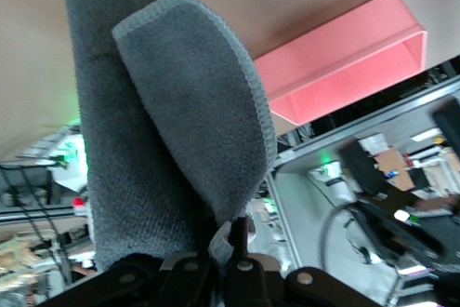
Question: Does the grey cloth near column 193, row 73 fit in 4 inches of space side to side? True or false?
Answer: true

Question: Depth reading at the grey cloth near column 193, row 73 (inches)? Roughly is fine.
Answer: 6 inches

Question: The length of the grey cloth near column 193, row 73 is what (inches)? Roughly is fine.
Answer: 4 inches

